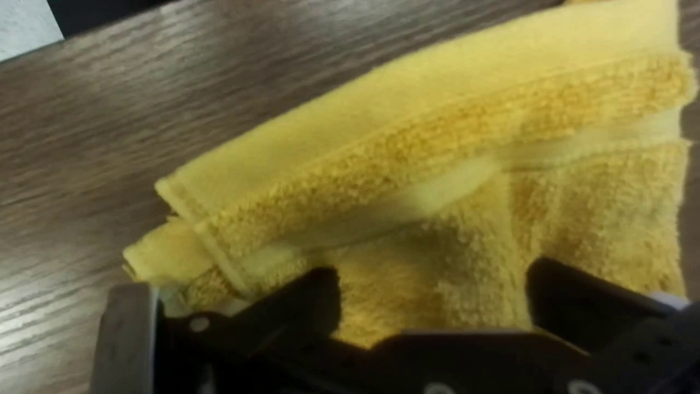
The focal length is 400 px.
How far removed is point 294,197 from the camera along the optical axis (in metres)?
0.120

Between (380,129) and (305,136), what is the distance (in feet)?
0.074

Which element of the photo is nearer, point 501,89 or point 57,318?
point 501,89

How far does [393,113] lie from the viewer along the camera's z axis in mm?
118

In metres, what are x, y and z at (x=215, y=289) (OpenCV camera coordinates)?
(-0.044, 0.029, 0.129)

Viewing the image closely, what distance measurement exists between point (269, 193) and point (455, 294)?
7.0 centimetres

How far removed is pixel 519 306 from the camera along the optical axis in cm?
13.6

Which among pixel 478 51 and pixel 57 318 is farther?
pixel 57 318

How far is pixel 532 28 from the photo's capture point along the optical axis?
11.9 cm

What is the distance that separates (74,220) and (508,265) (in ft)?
0.480

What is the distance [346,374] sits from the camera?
0.248ft

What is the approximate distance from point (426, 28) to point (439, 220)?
63 mm

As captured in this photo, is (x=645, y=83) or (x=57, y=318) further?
(x=57, y=318)

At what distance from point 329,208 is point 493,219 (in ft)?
0.171

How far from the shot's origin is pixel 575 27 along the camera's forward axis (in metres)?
0.117

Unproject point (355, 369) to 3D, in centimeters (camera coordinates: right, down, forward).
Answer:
(0.1, 3.3, 7.6)

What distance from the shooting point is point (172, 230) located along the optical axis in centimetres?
12.7

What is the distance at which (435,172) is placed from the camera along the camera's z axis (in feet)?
0.390

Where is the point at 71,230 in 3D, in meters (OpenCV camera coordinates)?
(-0.096, 0.011, 0.138)

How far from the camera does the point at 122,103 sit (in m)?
0.130

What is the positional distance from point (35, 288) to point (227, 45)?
0.109 metres
